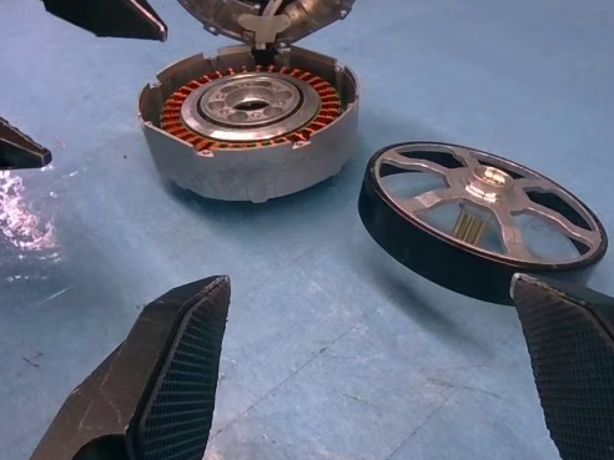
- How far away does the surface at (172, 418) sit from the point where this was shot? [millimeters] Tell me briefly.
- It's roughly 69mm from the lens.
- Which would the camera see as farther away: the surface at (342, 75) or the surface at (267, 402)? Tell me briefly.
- The more distant is the surface at (342, 75).
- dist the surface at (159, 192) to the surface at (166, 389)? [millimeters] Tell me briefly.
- About 168mm.
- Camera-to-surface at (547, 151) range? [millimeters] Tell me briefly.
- It's about 248mm away.
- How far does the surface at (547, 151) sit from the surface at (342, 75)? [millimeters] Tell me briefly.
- 113mm or so.
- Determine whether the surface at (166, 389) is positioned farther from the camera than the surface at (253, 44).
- no
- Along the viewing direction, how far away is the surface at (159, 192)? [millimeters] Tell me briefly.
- 224mm, roughly.
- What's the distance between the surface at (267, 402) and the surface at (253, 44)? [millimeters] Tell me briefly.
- It comes to 173mm.
